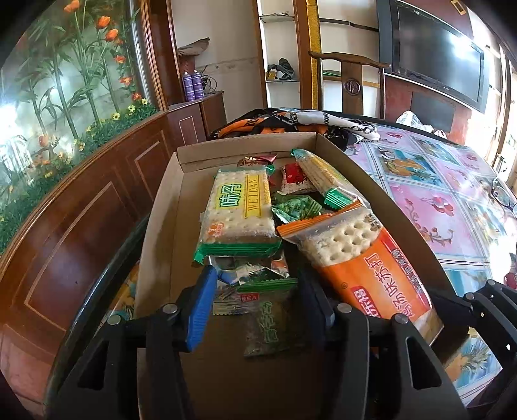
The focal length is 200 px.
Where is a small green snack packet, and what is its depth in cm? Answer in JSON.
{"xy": [290, 209], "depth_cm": 13.2}
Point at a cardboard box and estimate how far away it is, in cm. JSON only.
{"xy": [228, 385], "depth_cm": 9.1}
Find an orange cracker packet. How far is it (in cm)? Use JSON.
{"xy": [347, 244], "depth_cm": 10.6}
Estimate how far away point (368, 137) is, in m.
0.33
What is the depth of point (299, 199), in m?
0.14
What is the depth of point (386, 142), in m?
0.34
